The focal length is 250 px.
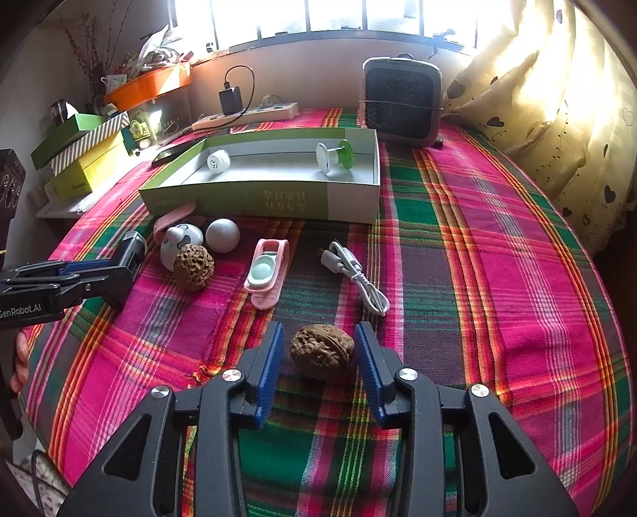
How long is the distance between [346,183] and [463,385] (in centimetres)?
14.8

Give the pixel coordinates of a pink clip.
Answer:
[264,274]

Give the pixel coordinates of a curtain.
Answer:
(557, 119)

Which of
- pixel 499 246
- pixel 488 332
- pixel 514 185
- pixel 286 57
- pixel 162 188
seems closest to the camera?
pixel 488 332

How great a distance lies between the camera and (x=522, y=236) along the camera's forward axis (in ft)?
0.57

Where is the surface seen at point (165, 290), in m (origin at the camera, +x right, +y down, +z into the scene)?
(-0.113, 0.018, 0.158)

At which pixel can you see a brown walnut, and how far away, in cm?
(321, 347), 10.2 cm

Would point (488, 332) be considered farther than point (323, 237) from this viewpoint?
No

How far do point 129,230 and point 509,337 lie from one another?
0.36 meters

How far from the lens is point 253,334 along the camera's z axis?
0.13 m

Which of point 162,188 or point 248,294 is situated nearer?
point 248,294

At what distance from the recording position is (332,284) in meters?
0.15

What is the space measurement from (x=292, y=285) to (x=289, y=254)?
0.03 m

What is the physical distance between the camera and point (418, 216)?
0.19 meters

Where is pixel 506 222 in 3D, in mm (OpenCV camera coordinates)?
(187, -43, 186)

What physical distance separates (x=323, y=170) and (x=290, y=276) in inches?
5.61

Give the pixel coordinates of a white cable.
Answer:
(358, 274)

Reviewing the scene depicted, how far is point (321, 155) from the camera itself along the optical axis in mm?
237

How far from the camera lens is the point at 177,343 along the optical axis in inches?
5.07

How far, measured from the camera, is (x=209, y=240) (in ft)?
0.55

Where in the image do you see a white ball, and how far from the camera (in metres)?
[222, 235], 0.167 metres

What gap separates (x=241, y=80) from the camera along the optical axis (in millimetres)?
515
